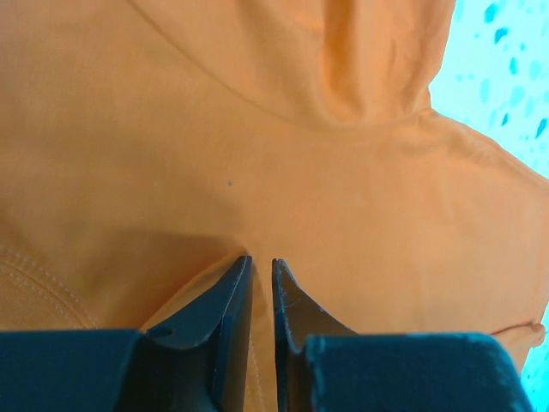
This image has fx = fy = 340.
- the orange t-shirt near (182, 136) left or right of hand: Left
- the orange t-shirt ahead of fingertips along the gripper's pointing direction: 4.3 centimeters
